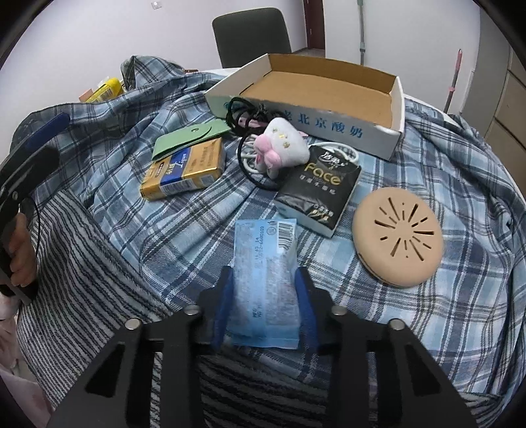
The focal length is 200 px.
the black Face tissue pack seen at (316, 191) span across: 48 mm
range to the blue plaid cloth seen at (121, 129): 279 mm
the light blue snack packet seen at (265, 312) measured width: 34 mm
